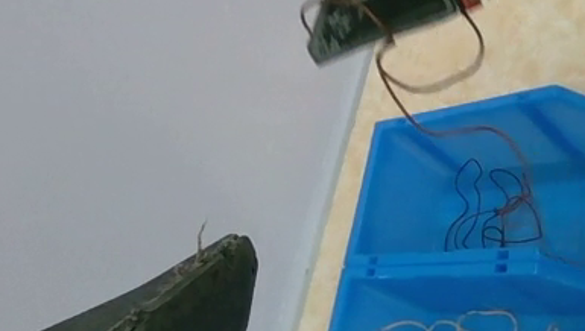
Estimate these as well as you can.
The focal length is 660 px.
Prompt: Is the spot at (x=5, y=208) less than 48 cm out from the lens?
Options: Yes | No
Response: No

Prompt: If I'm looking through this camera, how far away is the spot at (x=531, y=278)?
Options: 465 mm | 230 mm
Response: 465 mm

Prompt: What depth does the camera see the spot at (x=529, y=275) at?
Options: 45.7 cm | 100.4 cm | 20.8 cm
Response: 45.7 cm

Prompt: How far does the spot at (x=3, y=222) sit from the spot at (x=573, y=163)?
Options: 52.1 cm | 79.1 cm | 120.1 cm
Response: 52.1 cm

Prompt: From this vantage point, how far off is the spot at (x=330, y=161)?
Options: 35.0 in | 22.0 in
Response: 35.0 in

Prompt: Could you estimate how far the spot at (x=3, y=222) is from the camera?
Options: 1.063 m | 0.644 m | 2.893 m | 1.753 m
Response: 0.644 m

